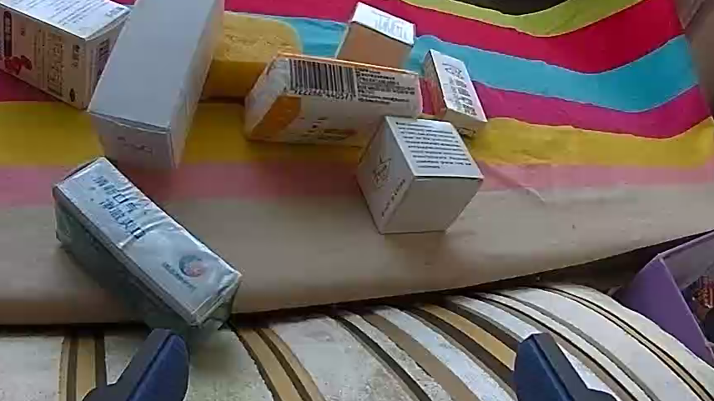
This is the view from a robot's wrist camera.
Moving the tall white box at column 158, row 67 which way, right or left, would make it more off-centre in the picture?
Left
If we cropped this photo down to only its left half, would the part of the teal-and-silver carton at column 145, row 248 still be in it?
Yes
